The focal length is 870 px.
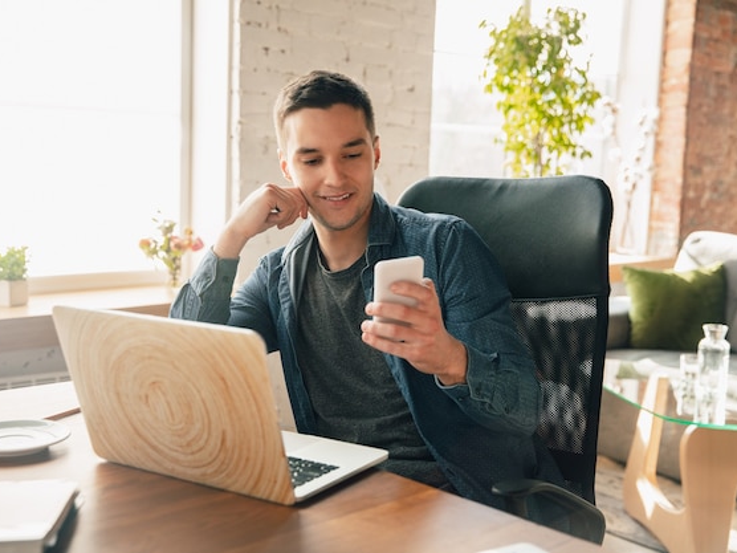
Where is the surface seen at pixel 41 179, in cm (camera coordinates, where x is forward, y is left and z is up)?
(290, 110, 32)

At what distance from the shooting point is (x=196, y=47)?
3178mm

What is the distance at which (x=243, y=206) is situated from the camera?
1.74 meters

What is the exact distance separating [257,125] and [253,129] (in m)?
0.02

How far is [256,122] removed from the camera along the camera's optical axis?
3050mm

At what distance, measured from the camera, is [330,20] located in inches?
125

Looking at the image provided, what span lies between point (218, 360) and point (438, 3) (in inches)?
136

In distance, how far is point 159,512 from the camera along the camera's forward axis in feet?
3.35

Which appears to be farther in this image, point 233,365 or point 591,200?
point 591,200

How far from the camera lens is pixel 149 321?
3.30ft

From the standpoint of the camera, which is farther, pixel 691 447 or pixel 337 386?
pixel 691 447

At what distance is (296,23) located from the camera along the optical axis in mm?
3092

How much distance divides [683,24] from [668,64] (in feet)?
0.73

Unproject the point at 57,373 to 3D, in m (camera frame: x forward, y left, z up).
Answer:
(2.69, 0.97, -0.30)

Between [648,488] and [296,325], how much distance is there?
161 cm

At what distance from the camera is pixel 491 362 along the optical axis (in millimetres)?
1360

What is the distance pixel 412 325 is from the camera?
1191 millimetres

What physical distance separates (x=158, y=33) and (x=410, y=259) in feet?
7.56

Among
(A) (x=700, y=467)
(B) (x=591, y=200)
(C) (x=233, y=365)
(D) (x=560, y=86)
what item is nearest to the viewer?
(C) (x=233, y=365)

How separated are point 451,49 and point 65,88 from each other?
1.97 metres

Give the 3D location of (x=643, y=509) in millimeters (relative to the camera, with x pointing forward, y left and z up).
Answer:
(2711, -851, -722)

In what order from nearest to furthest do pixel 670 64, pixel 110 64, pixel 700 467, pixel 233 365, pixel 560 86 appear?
1. pixel 233 365
2. pixel 700 467
3. pixel 110 64
4. pixel 560 86
5. pixel 670 64

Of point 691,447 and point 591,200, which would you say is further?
point 691,447
